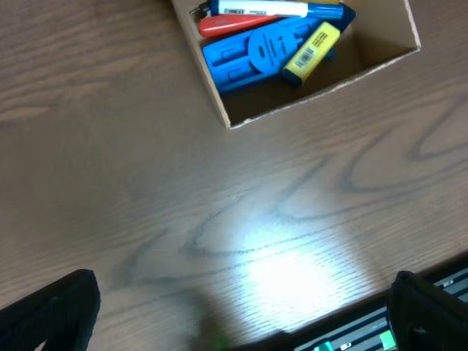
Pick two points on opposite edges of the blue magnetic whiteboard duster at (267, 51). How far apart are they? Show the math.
Real span: about 5.1 cm
Endpoints: (259, 28), (275, 74)
Span in the image = sqrt((275 - 259)^2 + (74 - 28)^2) = 49 px
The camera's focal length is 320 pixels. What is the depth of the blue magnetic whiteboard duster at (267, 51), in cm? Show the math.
Distance = focal length * real span / span in the image = 320 * 5.1 / 49 = 33.3 cm
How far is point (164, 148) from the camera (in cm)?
37.2
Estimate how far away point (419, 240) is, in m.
0.419
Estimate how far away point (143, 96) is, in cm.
36.2
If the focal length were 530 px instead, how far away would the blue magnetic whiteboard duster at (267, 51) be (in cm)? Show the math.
Distance = focal length * real span / span in the image = 530 * 5.1 / 49 = 55.2 cm
